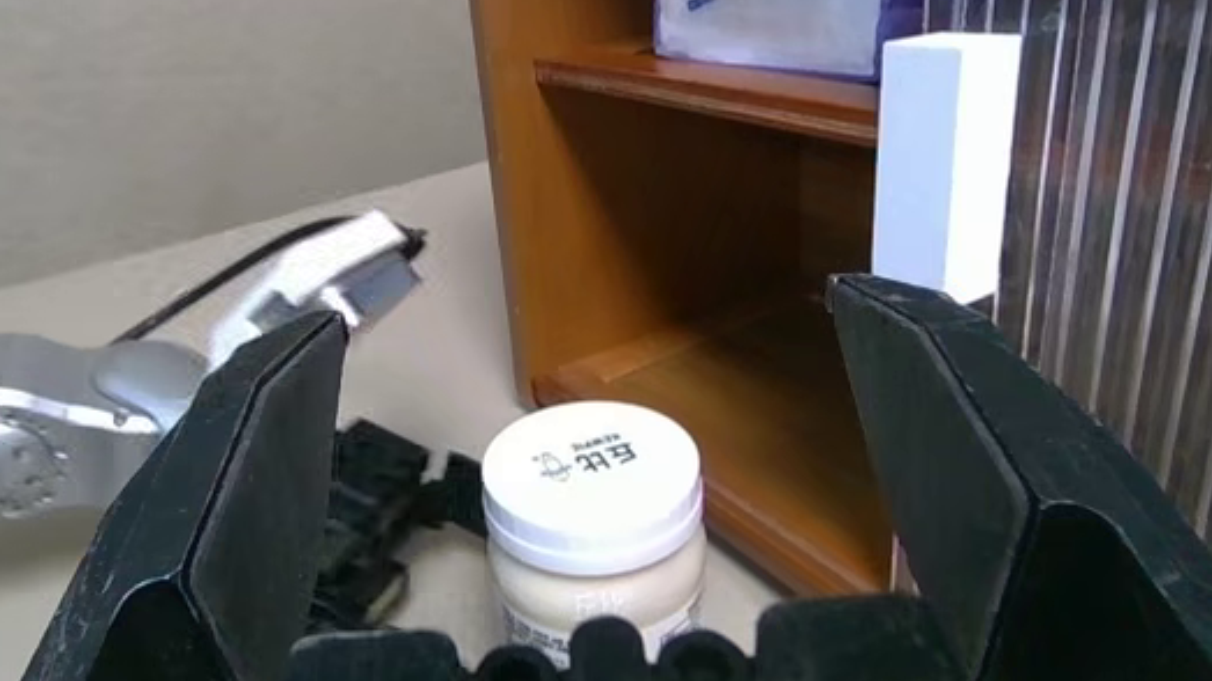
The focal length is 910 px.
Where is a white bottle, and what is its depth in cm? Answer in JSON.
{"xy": [589, 480], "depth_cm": 21.6}
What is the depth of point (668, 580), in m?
0.205
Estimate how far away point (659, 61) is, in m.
0.323
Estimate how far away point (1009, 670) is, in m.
0.072
